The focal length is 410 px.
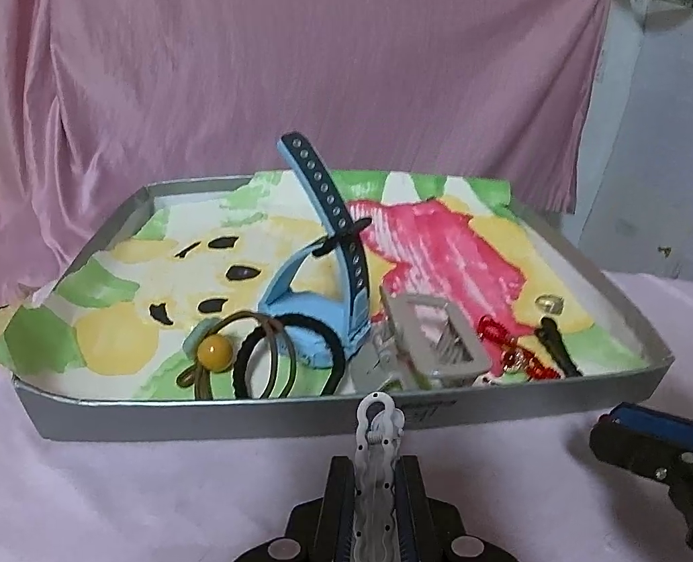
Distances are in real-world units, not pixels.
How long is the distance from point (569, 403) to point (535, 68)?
104.2 cm

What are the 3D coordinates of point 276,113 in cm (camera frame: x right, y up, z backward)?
(-15.8, 38.5, -87.8)

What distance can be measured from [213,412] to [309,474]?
46mm

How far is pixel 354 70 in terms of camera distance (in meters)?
0.876

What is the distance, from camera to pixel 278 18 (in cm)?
77.4

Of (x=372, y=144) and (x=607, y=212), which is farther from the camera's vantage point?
(x=607, y=212)

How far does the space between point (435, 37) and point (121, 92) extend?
2.329 ft

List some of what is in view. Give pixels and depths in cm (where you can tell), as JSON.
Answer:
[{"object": "pink cloth", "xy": [125, 514], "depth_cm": 12.6}, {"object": "pale grey hair clip", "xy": [376, 481], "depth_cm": 11.3}, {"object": "black hair tie", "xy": [271, 359]}, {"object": "tray", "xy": [244, 423], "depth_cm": 15.2}, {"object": "yellow bead", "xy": [216, 351], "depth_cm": 18.6}, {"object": "pink curtain", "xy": [280, 45], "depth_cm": 80.8}]

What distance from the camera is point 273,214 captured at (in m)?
0.339

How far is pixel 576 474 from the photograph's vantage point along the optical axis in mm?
158

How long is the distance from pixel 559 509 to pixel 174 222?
33.3cm

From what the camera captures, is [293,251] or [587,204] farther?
[587,204]

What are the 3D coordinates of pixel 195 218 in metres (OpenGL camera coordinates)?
(-0.126, 0.056, -0.329)

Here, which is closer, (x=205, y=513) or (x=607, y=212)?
(x=205, y=513)

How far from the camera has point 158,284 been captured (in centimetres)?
25.5

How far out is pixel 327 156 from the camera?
3.152 feet

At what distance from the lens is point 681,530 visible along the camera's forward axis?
0.126 meters

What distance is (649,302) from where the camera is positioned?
316 millimetres
